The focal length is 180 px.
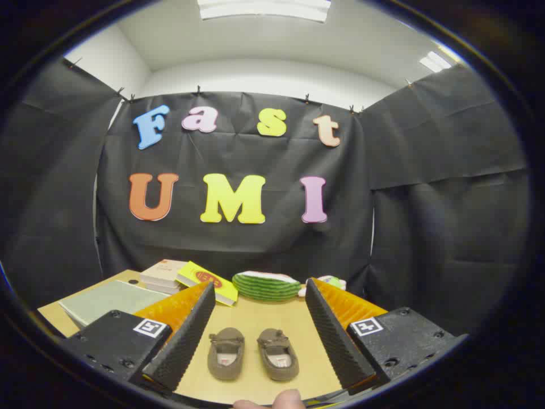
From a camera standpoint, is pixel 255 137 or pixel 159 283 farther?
pixel 255 137

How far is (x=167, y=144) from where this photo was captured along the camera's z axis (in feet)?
2.978

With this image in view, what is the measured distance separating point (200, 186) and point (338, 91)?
1.362m

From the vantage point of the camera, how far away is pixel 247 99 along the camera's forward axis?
1.014 m

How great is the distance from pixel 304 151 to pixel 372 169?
18.51 inches

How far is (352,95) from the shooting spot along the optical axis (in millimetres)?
1138

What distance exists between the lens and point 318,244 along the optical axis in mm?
997

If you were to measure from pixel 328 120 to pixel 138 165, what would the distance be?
1271mm

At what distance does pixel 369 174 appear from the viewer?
106.0cm

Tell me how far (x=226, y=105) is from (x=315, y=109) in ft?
1.986

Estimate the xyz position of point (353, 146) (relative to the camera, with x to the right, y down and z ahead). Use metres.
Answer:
(0.537, -0.436, 1.062)

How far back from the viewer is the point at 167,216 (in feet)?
2.901

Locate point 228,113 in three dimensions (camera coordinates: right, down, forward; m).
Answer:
(-0.265, -0.659, 0.991)

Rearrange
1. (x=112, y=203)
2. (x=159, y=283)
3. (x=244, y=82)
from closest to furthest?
(x=159, y=283) → (x=112, y=203) → (x=244, y=82)

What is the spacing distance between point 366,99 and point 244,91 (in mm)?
1009

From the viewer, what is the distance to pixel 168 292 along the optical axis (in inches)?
21.76

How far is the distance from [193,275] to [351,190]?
98.0 cm

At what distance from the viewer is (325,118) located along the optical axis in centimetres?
107.0

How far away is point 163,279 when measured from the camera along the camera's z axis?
1.822ft

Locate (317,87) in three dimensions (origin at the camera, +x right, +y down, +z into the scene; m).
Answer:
(0.389, -1.084, 1.146)

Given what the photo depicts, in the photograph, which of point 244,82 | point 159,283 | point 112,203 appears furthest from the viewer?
point 244,82

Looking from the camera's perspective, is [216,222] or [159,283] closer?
[159,283]

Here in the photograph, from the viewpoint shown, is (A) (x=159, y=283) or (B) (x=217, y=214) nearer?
(A) (x=159, y=283)
